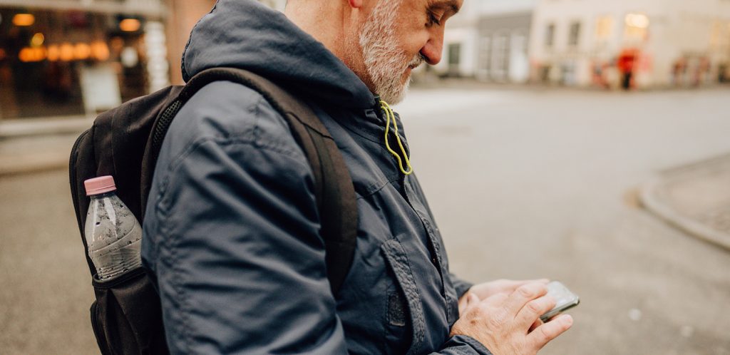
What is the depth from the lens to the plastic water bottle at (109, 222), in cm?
116.2
